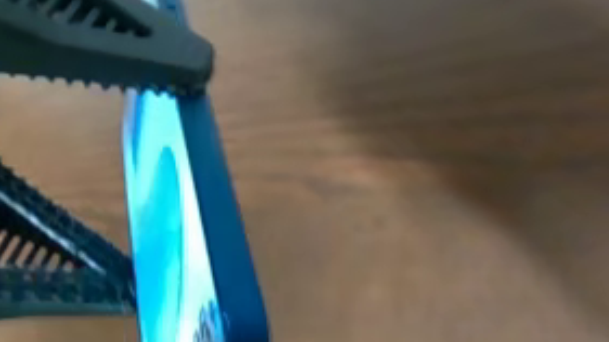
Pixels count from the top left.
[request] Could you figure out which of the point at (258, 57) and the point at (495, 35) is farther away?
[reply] the point at (258, 57)
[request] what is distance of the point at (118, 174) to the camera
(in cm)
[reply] approx. 49.6 centimeters
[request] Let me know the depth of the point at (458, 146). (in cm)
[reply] approx. 33.9 centimeters
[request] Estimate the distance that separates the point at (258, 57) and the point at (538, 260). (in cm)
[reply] approx. 22.5 centimeters
